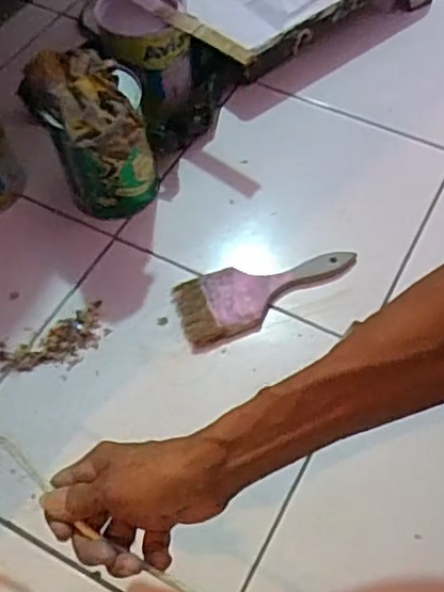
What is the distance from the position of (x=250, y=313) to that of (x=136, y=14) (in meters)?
0.369

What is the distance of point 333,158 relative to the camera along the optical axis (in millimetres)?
779

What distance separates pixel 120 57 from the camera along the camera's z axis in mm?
759

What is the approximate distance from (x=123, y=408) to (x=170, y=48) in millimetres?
412

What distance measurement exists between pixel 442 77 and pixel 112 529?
2.741 feet

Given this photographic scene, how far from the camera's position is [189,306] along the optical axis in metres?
0.659

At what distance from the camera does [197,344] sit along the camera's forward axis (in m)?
0.647

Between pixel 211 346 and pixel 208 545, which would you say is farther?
pixel 211 346

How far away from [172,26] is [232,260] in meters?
0.277

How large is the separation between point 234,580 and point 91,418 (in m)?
0.199

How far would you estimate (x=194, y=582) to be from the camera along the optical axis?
0.533m

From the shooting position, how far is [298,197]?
0.752 metres

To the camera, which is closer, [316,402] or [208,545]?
[316,402]

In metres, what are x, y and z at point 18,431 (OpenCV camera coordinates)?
(-0.186, 0.125, 0.615)

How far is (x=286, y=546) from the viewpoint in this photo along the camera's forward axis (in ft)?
1.823

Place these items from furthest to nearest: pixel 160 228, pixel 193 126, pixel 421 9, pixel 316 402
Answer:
pixel 421 9, pixel 193 126, pixel 160 228, pixel 316 402

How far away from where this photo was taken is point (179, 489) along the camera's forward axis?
1.412ft

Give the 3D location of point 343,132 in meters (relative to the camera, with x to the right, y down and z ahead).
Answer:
(0.152, -0.204, 0.797)

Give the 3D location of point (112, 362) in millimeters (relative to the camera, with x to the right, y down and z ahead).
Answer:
(-107, 65, 651)

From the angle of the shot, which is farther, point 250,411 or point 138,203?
point 138,203

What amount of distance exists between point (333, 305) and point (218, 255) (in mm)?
138

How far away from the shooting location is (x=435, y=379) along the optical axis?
1.320 feet

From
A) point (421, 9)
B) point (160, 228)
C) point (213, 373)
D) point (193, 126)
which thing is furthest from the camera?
point (421, 9)
